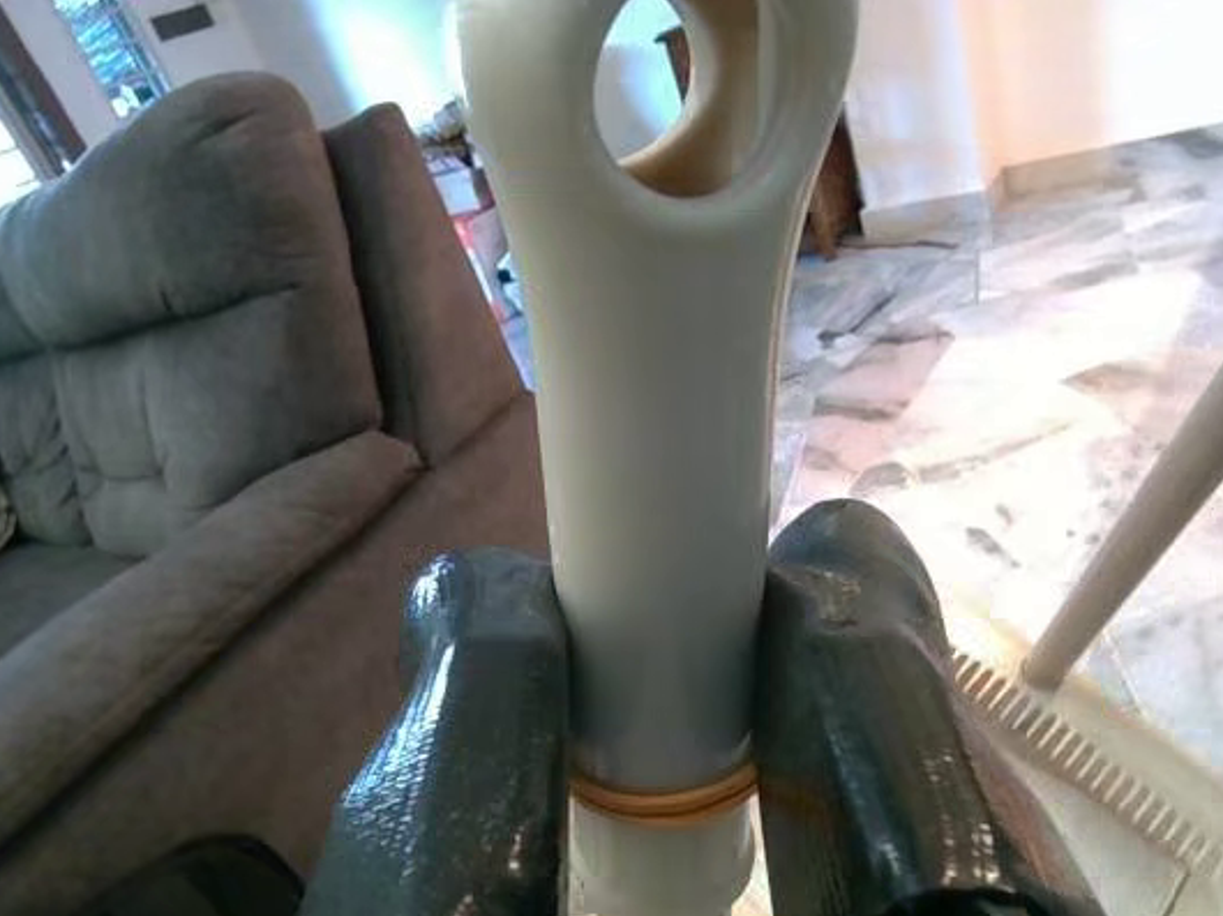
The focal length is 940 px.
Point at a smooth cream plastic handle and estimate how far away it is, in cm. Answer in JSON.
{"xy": [654, 254], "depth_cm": 6.6}
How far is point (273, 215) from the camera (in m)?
0.94
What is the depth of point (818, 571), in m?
0.09
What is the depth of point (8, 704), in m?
0.82
